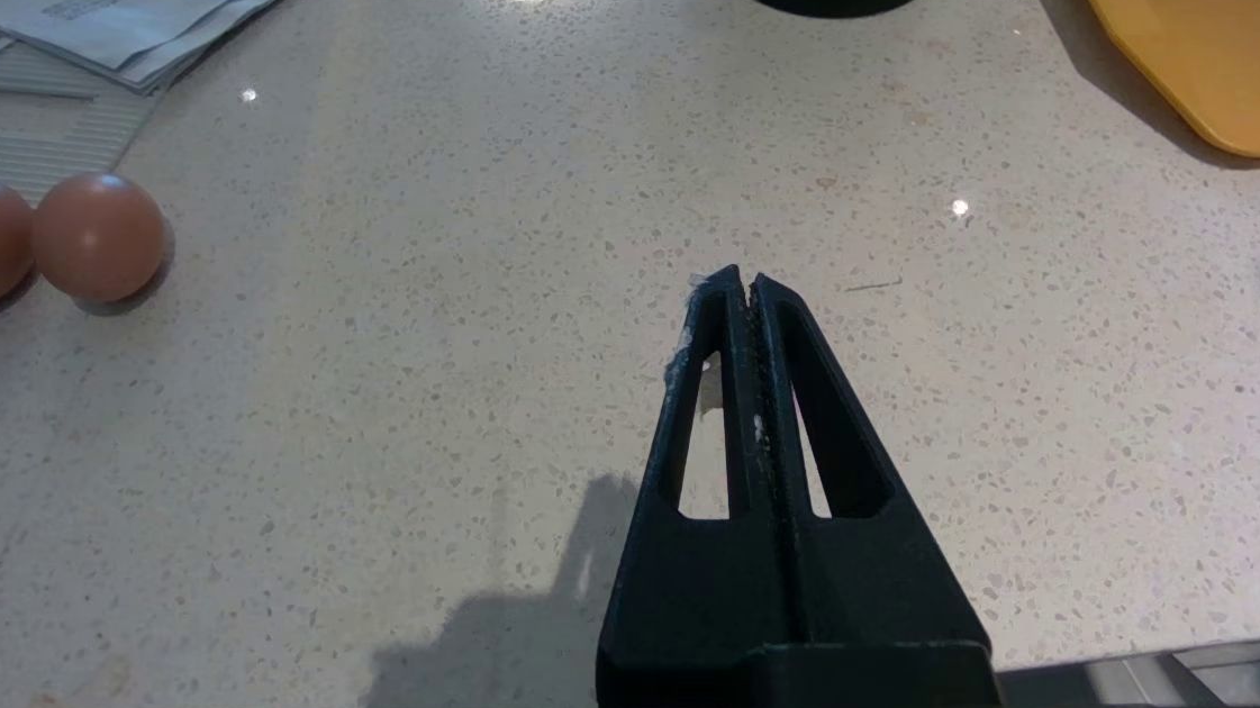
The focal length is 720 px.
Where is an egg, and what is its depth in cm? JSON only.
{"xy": [96, 217], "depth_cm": 29.9}
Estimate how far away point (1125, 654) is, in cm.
24.2
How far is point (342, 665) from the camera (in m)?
0.242
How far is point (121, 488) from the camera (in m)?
0.273
